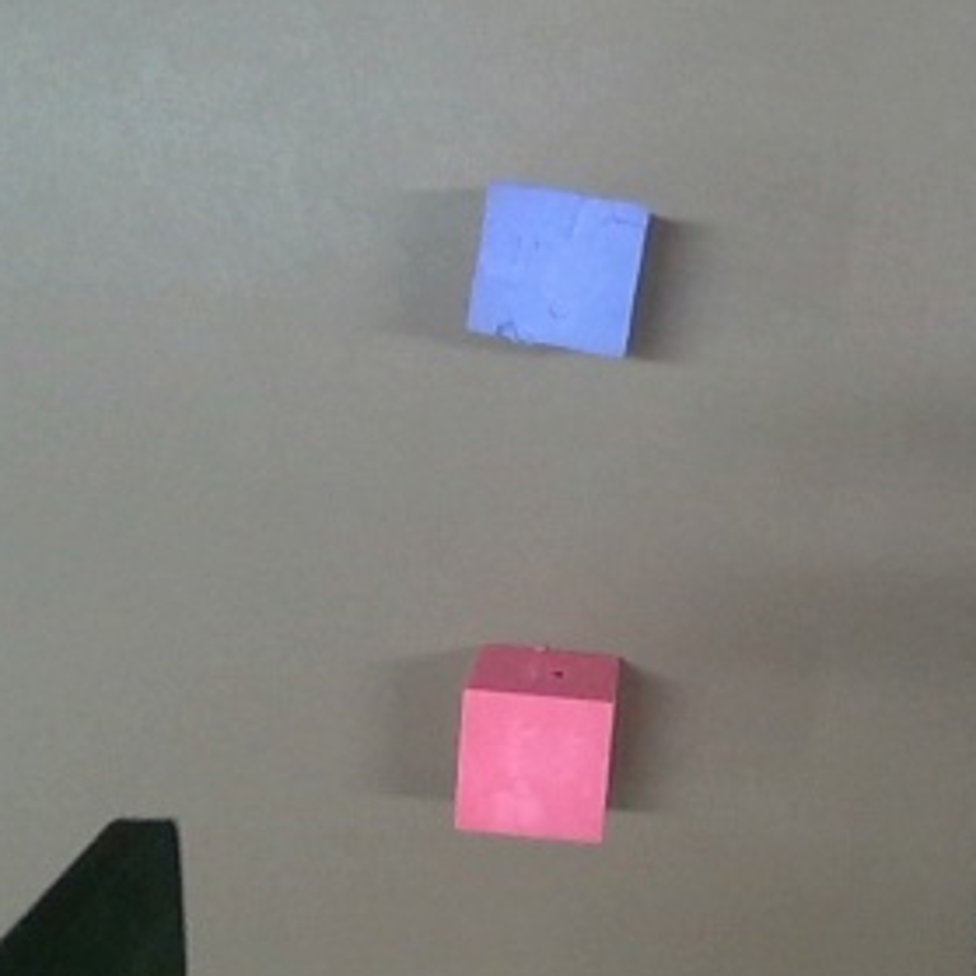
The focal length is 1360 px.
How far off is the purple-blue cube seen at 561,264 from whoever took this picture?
It's roughly 0.516 m from the lens.
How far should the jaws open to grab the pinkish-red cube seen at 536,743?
I'd say 0.061 m.
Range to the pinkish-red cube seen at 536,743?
Depth: 0.535 m.
